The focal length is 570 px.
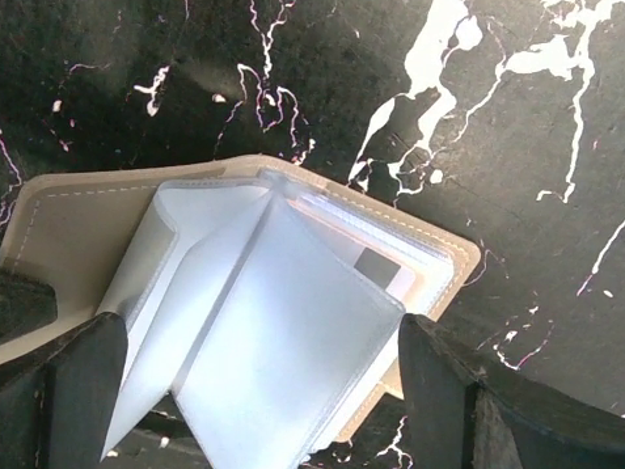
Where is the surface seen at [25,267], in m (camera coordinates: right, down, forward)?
(-0.068, 0.008, 0.131)

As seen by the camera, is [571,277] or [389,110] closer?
[389,110]

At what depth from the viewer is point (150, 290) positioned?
0.151 m

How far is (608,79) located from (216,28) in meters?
0.113

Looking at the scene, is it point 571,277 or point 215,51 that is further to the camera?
point 571,277

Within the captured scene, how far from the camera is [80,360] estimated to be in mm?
113

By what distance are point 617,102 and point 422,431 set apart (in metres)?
0.116

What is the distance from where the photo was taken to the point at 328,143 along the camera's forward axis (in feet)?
0.585

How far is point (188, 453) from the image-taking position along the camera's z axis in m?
0.255

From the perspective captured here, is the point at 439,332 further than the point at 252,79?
No

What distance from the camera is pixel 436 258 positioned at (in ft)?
0.633

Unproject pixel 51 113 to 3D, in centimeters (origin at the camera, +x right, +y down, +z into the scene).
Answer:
(-8.1, -3.8, 17.4)

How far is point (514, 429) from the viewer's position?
0.075 metres

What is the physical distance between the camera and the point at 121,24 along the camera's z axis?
0.161 meters

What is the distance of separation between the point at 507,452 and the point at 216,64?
13.2 centimetres

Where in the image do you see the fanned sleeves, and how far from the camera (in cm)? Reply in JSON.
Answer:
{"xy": [257, 305], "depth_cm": 18.6}

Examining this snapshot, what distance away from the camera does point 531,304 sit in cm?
20.8
